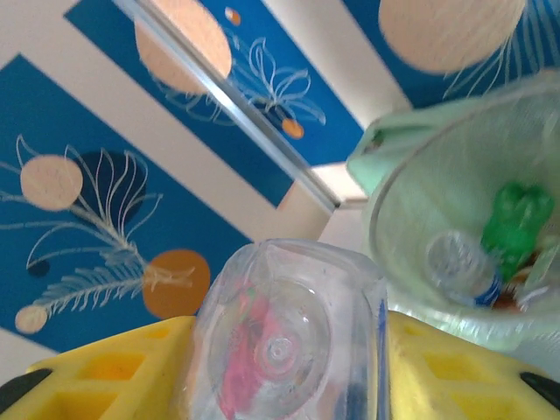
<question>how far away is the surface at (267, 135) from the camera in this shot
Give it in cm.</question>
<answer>87.4</answer>
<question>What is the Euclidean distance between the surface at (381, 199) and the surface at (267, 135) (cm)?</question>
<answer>52.3</answer>
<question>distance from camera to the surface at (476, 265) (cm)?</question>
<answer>36.6</answer>
